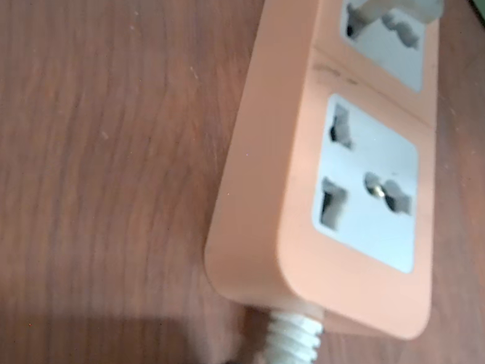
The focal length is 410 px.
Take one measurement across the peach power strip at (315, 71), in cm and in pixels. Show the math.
True size ~ 5.3 cm
Opposite edges: (249, 68), (436, 77)
Apparent size = sqrt((436 - 249)**2 + (77 - 68)**2) = 187 px
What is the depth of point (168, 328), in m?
0.095
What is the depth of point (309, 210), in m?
0.086
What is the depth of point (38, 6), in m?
0.097
